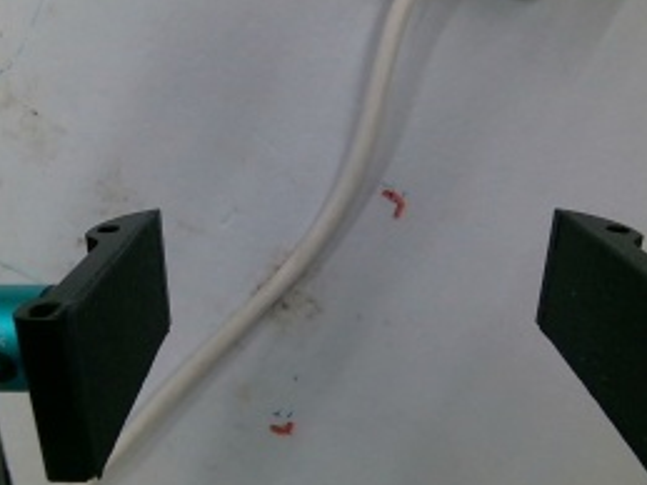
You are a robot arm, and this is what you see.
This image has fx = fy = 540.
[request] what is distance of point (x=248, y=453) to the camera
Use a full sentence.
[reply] From the viewpoint of this photo, point (x=248, y=453) is 8.2 inches away.
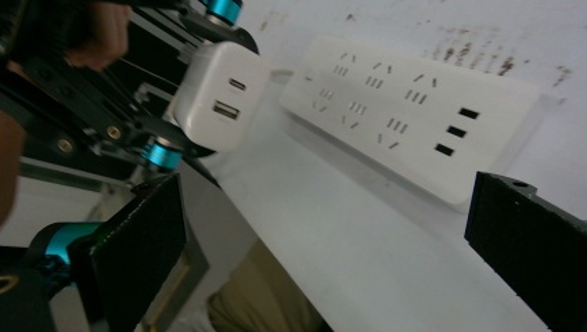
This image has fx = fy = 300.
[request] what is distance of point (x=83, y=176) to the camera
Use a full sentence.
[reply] From the viewpoint of this photo, point (x=83, y=176) is 82.1 inches away.
